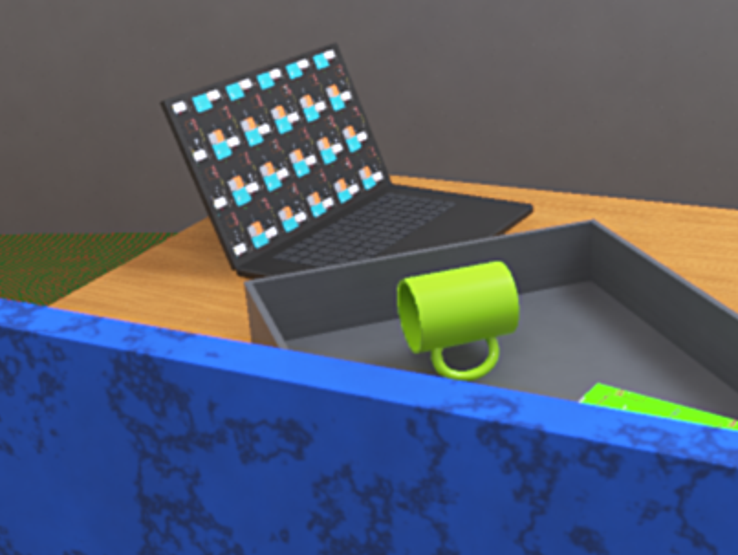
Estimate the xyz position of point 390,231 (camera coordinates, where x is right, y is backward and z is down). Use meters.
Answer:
(0.028, -1.409, -0.059)

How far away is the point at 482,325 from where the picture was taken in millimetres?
1037

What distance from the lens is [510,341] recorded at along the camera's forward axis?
3.678ft

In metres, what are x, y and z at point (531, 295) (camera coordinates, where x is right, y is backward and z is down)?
(0.182, -1.221, 0.021)

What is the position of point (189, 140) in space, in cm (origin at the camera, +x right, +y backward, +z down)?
(-21.2, -131.6, -16.2)

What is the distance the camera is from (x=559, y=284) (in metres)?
1.237

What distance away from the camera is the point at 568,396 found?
1.009m

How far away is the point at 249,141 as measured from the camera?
4.565ft

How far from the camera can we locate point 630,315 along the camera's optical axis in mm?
1155

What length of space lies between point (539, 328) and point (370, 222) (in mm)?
371

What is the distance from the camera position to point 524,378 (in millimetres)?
1047

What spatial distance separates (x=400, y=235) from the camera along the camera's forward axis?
139.5 centimetres

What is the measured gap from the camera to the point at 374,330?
45.99 inches
